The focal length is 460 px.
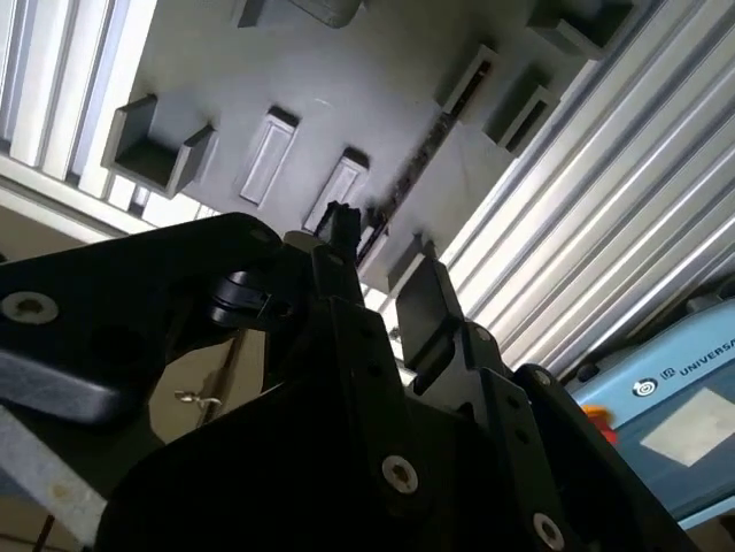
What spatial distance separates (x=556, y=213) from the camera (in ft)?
0.966

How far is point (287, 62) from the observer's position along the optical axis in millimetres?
239

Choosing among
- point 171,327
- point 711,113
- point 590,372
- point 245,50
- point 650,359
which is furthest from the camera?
point 590,372

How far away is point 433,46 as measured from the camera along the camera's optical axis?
0.237m

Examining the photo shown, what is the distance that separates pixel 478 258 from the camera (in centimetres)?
31.1

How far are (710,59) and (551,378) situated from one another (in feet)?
0.796

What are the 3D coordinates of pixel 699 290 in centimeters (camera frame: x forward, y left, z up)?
(32.5, -24.1, -1.1)

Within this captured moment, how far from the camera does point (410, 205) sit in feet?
0.923

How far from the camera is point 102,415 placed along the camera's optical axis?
0.062 m

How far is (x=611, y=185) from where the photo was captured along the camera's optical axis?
285 mm

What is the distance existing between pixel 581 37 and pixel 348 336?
7.61 inches

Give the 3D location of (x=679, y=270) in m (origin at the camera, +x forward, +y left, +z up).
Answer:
(0.316, -0.220, 0.003)

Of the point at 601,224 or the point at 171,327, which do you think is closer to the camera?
the point at 171,327

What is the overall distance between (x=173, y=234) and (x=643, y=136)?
280mm

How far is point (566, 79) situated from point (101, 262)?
0.825 feet

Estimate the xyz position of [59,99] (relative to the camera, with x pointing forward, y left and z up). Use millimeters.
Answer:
(255, 175, 100)

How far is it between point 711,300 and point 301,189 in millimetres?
284

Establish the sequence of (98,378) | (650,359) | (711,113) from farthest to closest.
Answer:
1. (650,359)
2. (711,113)
3. (98,378)

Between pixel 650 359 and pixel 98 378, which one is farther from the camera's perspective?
pixel 650 359

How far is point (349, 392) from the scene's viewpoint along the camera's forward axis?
7.3 centimetres

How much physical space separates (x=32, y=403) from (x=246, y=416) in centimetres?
2.8

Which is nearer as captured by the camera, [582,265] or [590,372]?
[582,265]

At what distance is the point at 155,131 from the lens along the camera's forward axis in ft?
0.847
